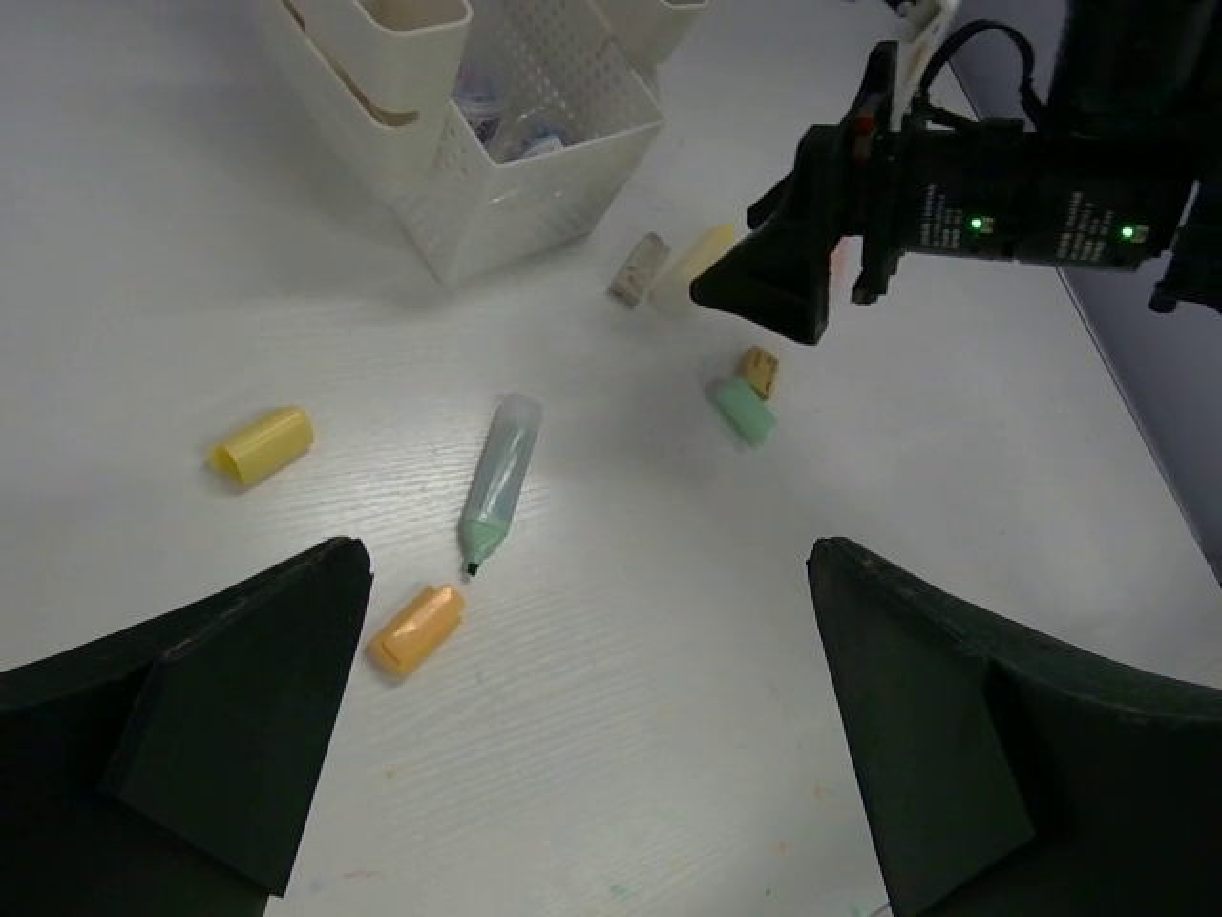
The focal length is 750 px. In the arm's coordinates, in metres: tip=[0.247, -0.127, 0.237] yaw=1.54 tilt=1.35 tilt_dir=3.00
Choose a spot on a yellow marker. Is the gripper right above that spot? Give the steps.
Yellow marker: pixel (430, 616)
Spot straight below the gripper: (395, 699)
Offset right in the picture ≈ 0.010 m
Offset up in the picture ≈ 0.035 m
Picture right, in the arm's axes = (cos(yaw), sin(yaw)) = (cos(1.54), sin(1.54)) = (0.031, 1.000)
Picture up, in the arm's axes = (-sin(yaw), cos(yaw)) = (-1.000, 0.031)
Move = offset right × picture right + offset up × picture up = 0.010 × (0.031, 1.000) + 0.035 × (-1.000, 0.031) = (-0.035, 0.011) m
Goal = tip + move = (0.247, -0.127) + (-0.035, 0.011) = (0.212, -0.116) m
Distance to move = √((-0.035)² + 0.011²) = 0.037 m
Lined up (within 0.02 m)? 0.037 ≥ 0.02, so no
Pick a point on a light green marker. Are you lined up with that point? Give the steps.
Light green marker: pixel (489, 507)
Spot straight below the gripper: (395, 699)
Offset right in the picture ≈ 0.034 m
Offset up in the picture ≈ 0.094 m
Picture right, in the arm's axes = (cos(yaw), sin(yaw)) = (cos(1.54), sin(1.54)) = (0.031, 1.000)
Picture up, in the arm's axes = (-sin(yaw), cos(yaw)) = (-1.000, 0.031)
Move = offset right × picture right + offset up × picture up = 0.034 × (0.031, 1.000) + 0.094 × (-1.000, 0.031) = (-0.093, 0.037) m
Goal = tip + move = (0.247, -0.127) + (-0.093, 0.037) = (0.154, -0.090) m
Distance to move = √((-0.093)² + 0.037²) = 0.100 m
Lined up (within 0.02 m)? 0.100 ≥ 0.02, so no
